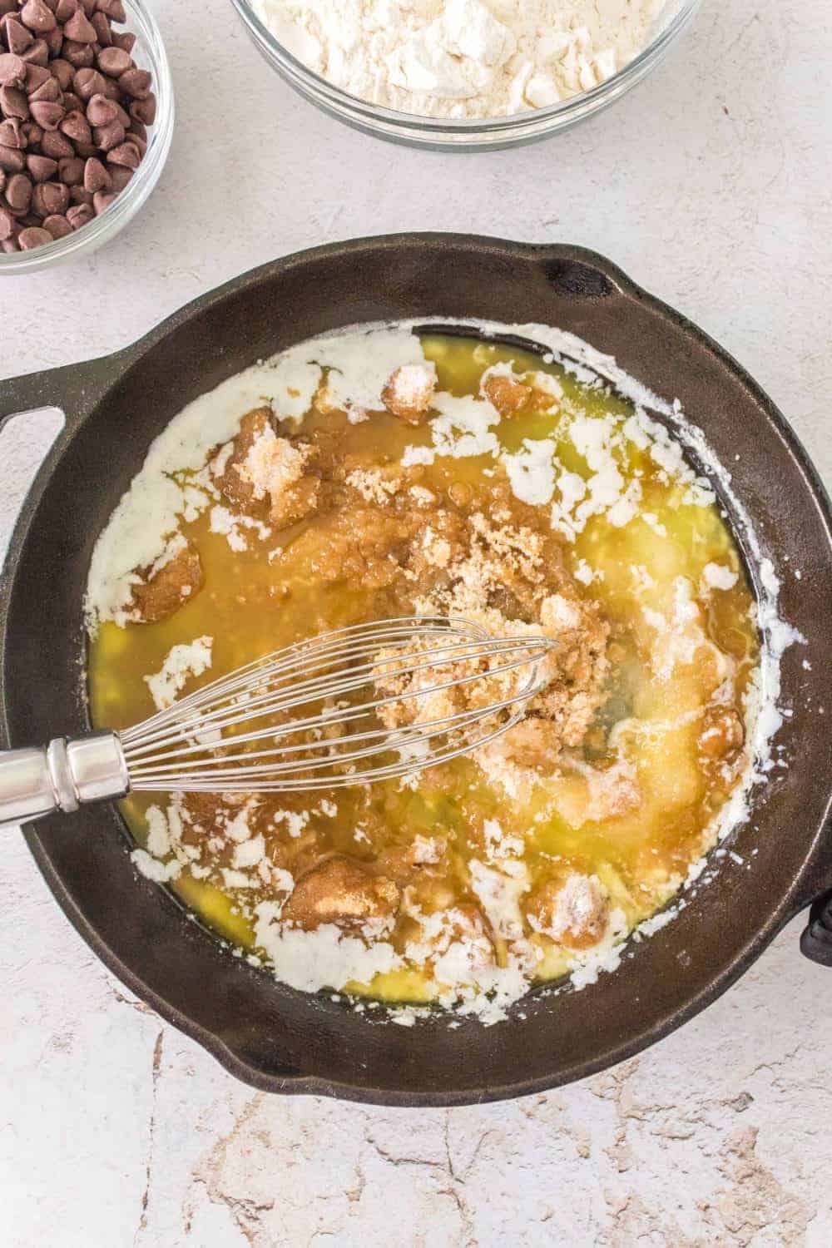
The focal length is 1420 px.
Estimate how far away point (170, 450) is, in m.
0.449
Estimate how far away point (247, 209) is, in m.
0.447
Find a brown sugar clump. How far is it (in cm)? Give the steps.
Pixel: (269, 472)
Edges: (240, 424), (301, 519)
Size in the image = sqrt((301 - 240)^2 + (519 - 424)^2) = 113 px
Physical size ≈ 3.5 cm
Distance from the camera = focal length * physical size / size in the image = 1420 * 3.5 / 113 = 44.0 cm
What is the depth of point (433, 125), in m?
0.407
